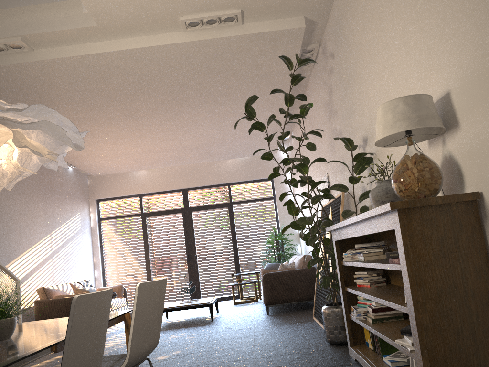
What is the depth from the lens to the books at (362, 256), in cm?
364.1
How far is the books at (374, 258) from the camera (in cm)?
344.9
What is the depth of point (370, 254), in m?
3.450
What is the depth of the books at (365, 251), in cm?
368.9
